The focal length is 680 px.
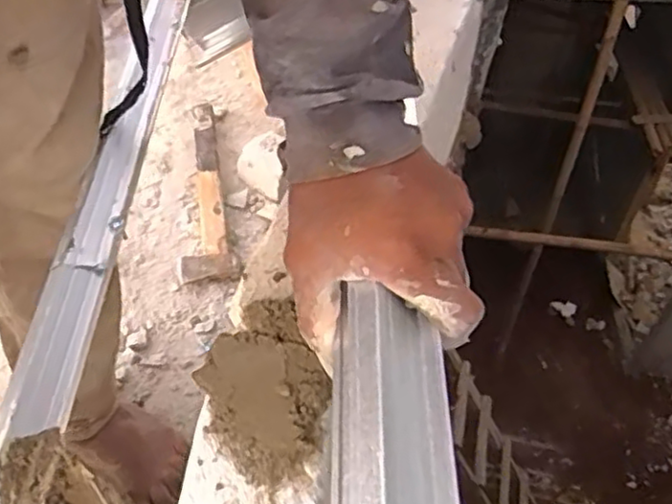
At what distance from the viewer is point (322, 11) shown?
0.287 metres

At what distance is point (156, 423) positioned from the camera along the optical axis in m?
0.827

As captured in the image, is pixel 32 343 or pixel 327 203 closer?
pixel 327 203

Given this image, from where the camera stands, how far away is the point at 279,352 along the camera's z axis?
0.398m

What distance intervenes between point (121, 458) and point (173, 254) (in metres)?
0.323

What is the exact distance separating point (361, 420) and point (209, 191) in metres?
0.824

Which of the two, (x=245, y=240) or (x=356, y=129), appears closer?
(x=356, y=129)

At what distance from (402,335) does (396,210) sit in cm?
5.5

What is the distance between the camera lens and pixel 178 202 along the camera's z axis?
1.064 meters

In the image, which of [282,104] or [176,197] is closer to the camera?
[282,104]

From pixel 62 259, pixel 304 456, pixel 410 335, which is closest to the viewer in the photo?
pixel 410 335

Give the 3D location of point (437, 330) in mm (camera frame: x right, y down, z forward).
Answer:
(46, 35, 306)

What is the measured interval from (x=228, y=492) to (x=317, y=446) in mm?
51

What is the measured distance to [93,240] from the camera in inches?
19.57

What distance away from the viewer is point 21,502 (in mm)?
379

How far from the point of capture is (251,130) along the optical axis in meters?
1.174

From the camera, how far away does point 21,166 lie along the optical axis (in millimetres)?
509

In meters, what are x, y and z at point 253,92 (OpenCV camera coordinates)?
(-0.154, -0.296, 1.270)

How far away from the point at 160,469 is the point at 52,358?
1.270ft

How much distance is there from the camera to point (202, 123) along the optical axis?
3.756ft

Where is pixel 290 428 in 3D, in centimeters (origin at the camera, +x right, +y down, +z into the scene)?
(-2.4, 9.5, 36.9)

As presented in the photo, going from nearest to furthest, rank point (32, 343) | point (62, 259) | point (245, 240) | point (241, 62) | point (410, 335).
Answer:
point (410, 335)
point (32, 343)
point (62, 259)
point (245, 240)
point (241, 62)

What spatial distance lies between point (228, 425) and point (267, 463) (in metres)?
0.030
